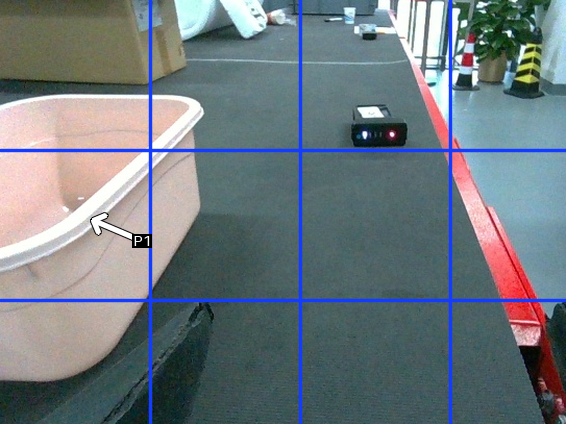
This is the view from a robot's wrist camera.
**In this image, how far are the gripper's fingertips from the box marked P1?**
about 10in

